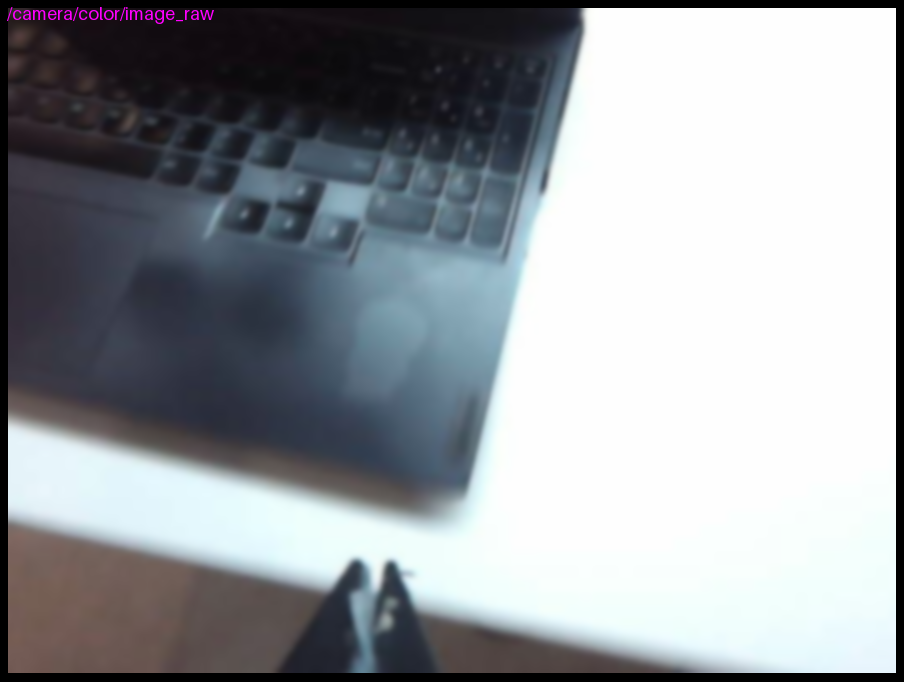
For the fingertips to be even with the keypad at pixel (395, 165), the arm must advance 255 millimetres.
